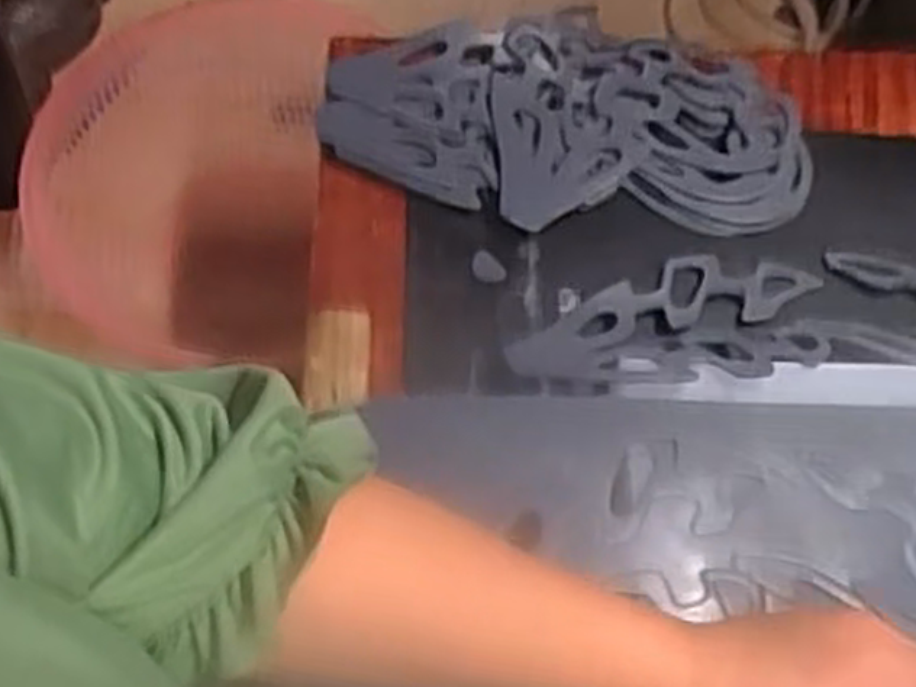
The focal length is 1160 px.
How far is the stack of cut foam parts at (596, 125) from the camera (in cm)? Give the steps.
Edges: (317, 122), (804, 131)
Physical size ≈ 26.7 cm
Size in the image = sqrt((804 - 317)^2 + (131 - 122)^2) = 487 px
Depth = focal length * physical size / size in the image = 1160 * 26.7 / 487 = 63.6 cm
